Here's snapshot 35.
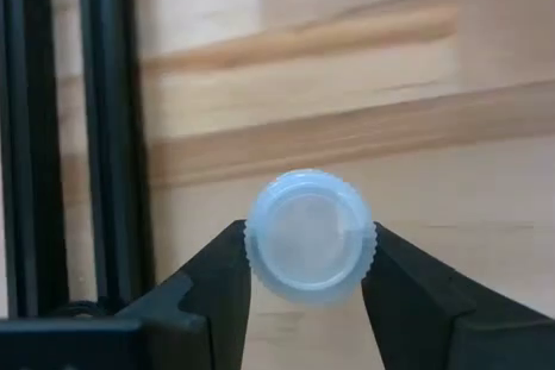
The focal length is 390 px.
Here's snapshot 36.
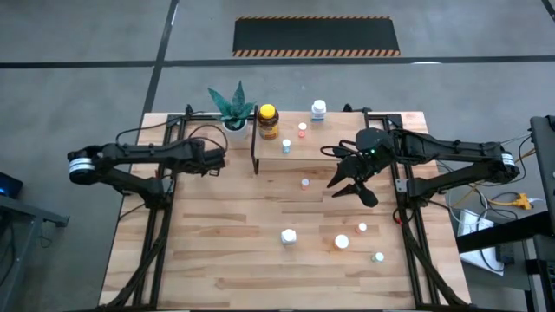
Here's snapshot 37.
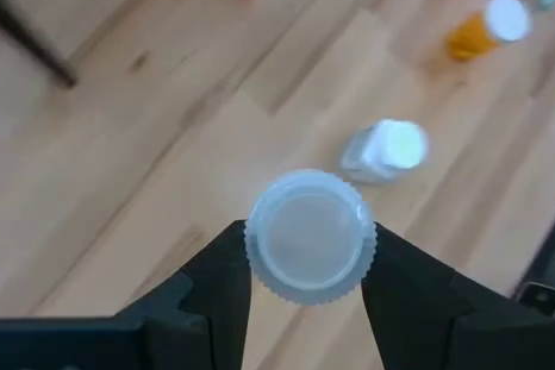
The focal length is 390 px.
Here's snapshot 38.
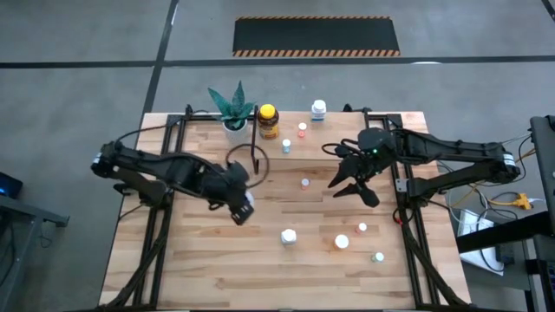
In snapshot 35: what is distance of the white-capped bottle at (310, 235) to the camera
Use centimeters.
about 8.3 cm
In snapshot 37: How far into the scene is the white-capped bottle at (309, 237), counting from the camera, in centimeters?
about 8.4 cm
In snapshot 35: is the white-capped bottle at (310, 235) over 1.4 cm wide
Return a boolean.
true
